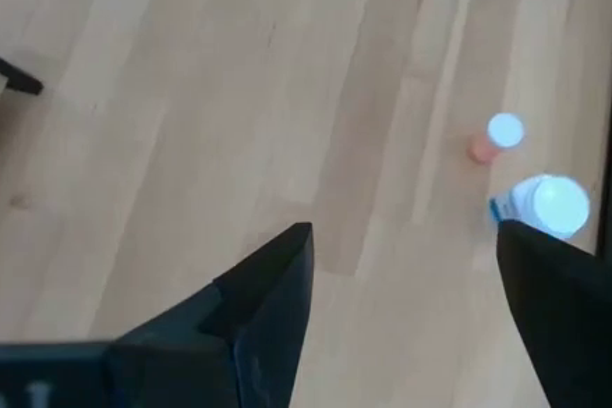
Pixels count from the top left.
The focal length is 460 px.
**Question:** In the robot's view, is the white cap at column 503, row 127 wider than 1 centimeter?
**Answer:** Yes.

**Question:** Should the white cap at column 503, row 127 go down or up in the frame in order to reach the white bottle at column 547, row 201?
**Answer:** Down.

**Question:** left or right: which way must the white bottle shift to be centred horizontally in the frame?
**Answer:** Left.

